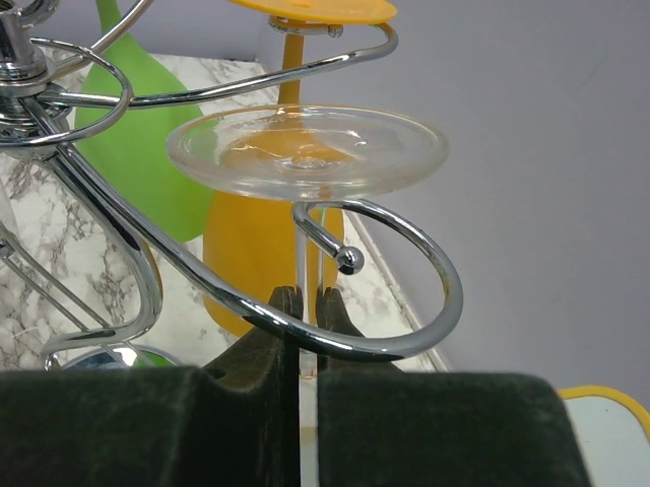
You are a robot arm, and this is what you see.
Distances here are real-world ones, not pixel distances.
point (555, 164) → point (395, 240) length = 24.1 cm
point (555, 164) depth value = 34.7 cm
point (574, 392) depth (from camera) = 23.1 cm
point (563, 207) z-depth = 34.6 cm
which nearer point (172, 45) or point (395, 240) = Point (395, 240)
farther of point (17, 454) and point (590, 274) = Point (590, 274)
